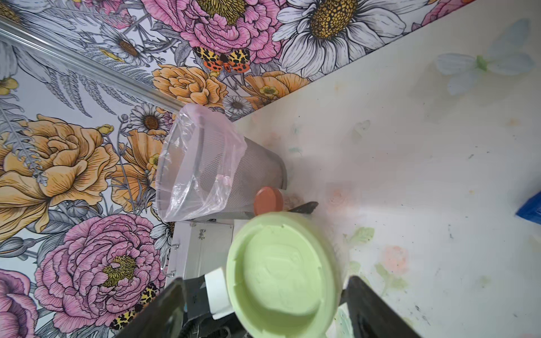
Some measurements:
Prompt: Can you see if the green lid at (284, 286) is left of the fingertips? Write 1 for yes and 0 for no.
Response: 0

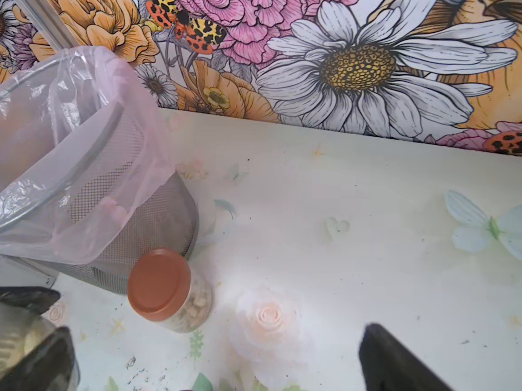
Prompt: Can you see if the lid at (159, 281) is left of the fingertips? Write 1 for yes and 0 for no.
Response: 1

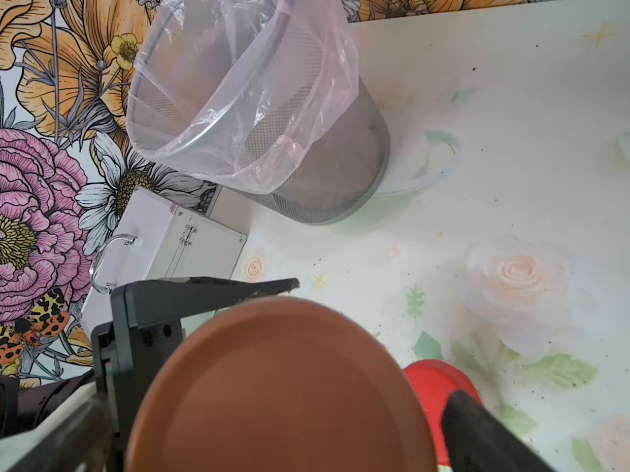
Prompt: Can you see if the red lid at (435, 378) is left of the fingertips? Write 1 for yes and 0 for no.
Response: 0

